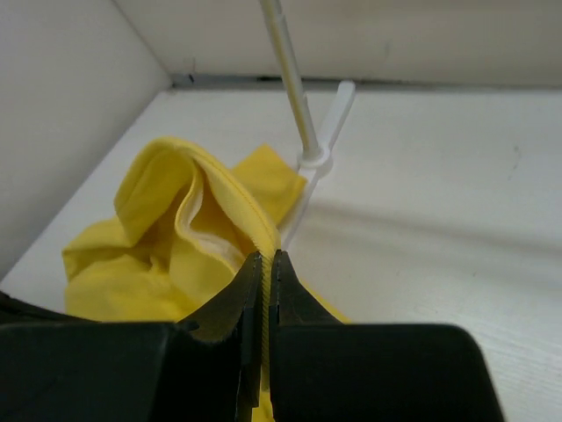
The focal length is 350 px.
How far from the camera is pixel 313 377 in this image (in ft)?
0.099

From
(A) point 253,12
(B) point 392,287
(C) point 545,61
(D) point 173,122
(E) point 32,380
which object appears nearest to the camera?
(E) point 32,380

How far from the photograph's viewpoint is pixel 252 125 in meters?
0.712

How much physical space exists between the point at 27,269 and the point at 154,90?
546mm

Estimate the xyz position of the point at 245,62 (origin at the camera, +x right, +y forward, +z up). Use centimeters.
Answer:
(-8.7, 80.1, 34.9)

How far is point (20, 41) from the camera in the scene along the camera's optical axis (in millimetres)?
682

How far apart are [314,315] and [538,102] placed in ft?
1.983

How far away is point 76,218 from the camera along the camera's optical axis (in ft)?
2.394

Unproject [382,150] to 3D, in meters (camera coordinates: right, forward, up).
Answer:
(0.161, 0.561, 0.101)

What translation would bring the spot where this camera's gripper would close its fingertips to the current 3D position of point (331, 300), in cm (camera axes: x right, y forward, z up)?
(6.8, 29.8, -9.2)

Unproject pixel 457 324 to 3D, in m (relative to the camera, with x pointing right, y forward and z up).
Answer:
(0.194, 0.383, -0.124)

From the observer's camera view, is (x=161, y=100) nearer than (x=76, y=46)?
No

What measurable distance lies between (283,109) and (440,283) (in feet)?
1.499

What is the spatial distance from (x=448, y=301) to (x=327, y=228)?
187 millimetres

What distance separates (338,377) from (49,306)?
0.728m

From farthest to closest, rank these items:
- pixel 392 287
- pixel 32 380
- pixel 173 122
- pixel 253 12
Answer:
pixel 173 122, pixel 253 12, pixel 392 287, pixel 32 380

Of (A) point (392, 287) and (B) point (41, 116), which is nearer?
(A) point (392, 287)

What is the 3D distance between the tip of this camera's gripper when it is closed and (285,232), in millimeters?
373

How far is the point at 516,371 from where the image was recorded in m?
0.342

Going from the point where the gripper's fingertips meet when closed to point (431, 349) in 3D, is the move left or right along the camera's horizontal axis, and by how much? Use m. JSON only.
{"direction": "right", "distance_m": 0.019}

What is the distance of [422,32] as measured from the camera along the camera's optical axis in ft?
1.876

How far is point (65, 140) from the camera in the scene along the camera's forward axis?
79.1 cm

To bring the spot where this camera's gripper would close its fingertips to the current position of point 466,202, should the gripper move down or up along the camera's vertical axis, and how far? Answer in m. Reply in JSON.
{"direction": "up", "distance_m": 0.034}

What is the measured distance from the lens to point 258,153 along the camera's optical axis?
63.1 centimetres

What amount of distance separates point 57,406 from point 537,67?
70.1 cm

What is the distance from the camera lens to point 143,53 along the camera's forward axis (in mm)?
896
